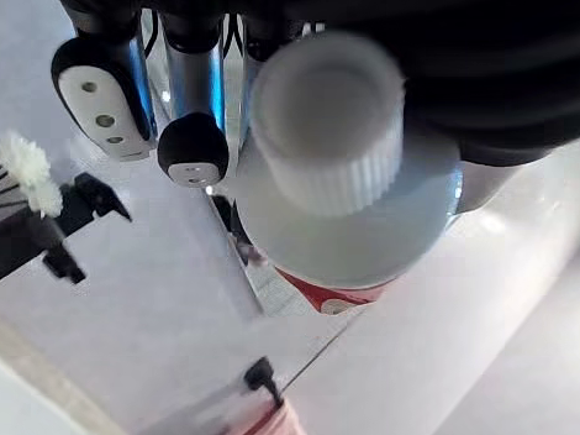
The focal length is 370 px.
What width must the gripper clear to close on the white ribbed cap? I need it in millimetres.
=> Close to 25 mm.
